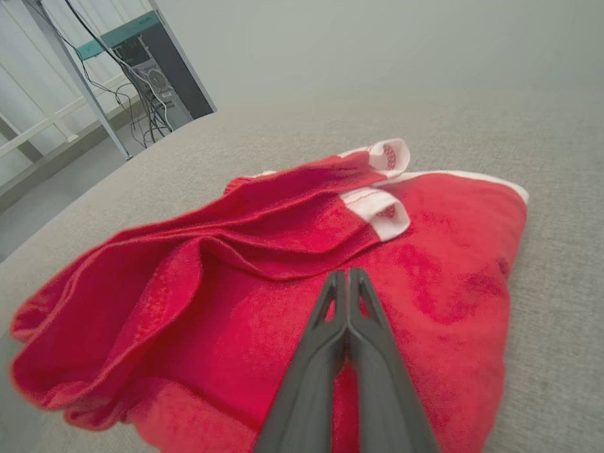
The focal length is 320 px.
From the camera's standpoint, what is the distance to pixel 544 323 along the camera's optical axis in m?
0.130

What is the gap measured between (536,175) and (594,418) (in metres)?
0.150

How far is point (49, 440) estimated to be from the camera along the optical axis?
197 mm

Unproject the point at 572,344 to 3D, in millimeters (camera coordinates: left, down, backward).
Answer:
(-113, 50, -120)

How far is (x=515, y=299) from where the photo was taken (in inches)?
5.64

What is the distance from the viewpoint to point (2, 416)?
227 millimetres

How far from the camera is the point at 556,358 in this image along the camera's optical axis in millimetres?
119

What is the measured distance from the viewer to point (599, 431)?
0.098 metres

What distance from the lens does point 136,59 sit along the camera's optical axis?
121.6 cm

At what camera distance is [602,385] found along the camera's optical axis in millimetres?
106

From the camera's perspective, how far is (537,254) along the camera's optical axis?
0.156 meters

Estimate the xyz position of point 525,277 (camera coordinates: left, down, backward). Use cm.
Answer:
(-11.2, 2.6, -15.0)

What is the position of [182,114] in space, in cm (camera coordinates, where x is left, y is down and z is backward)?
(48.6, -46.1, -137.3)
